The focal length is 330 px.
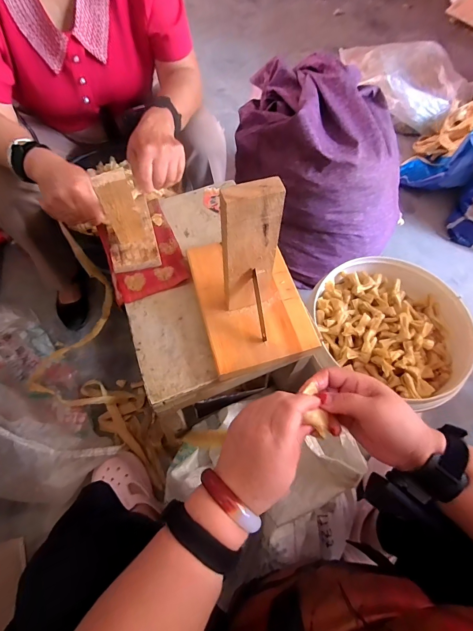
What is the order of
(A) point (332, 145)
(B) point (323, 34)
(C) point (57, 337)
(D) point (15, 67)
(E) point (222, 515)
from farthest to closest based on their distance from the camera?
(B) point (323, 34)
(C) point (57, 337)
(A) point (332, 145)
(D) point (15, 67)
(E) point (222, 515)

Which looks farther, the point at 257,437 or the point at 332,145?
the point at 332,145

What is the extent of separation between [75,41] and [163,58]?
0.16 meters

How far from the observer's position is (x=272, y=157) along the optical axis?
2.666 ft

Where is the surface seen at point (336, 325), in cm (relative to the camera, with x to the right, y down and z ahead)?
(19.0, 1.9, 63.1)

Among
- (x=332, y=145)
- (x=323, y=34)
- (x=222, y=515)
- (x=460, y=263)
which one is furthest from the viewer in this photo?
(x=323, y=34)

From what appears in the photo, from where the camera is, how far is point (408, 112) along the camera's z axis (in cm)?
132.1

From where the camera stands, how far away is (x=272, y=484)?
29.8 centimetres

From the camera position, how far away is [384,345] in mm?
614

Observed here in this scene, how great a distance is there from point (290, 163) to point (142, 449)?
77.7cm

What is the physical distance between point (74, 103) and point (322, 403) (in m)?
0.74

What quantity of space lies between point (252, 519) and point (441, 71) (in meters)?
1.76

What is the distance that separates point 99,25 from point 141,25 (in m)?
0.07

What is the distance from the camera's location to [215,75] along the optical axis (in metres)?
1.65

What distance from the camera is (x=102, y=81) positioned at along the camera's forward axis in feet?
2.15

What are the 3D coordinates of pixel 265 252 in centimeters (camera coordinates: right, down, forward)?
(3.3, -7.0, 36.8)

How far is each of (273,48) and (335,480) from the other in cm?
216.9

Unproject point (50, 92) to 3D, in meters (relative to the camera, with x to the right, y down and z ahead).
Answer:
(-0.361, -0.432, 0.643)

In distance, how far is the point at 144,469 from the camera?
2.442 feet

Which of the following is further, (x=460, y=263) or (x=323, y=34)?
(x=323, y=34)

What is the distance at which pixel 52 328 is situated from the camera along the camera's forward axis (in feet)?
3.13

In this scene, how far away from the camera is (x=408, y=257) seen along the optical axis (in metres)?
1.13

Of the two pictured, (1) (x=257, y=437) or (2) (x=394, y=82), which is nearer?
(1) (x=257, y=437)
